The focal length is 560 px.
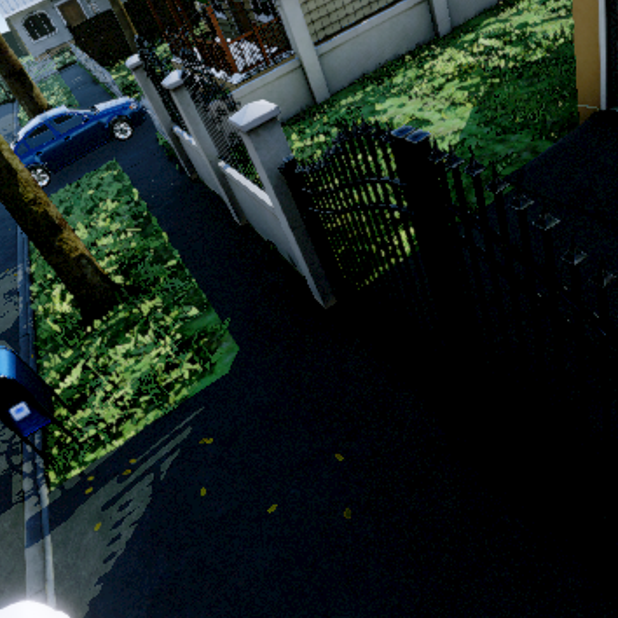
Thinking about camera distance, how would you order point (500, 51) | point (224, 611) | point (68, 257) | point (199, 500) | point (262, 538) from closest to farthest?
point (224, 611) → point (262, 538) → point (199, 500) → point (68, 257) → point (500, 51)

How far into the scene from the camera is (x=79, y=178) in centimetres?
1602

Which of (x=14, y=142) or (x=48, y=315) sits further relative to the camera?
(x=14, y=142)

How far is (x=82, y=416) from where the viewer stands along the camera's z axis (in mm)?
7274

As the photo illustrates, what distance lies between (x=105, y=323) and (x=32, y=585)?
436cm

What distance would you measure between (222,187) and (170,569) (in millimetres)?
6234

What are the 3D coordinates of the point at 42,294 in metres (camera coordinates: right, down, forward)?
(-4.93, -0.23, 10.65)

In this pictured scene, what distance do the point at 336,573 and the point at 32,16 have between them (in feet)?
158

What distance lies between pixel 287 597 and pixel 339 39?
11744 millimetres

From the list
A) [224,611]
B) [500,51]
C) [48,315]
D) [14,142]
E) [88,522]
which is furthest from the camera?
[14,142]

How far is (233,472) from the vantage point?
218 inches

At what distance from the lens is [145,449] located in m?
6.34

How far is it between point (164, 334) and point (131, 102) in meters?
11.6

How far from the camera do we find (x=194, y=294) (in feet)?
28.3

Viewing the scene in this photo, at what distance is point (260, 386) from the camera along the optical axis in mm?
6379

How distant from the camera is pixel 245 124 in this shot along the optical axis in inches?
224

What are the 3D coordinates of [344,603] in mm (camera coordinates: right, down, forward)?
(276, 2253, 4084)

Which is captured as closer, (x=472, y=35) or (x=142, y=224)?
(x=142, y=224)

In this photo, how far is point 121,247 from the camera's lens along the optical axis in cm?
1085

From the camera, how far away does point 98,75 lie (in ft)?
87.0

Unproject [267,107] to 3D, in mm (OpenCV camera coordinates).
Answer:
(-395, -1976, 5755)

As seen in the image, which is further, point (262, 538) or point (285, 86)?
point (285, 86)

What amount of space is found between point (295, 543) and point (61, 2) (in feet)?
156
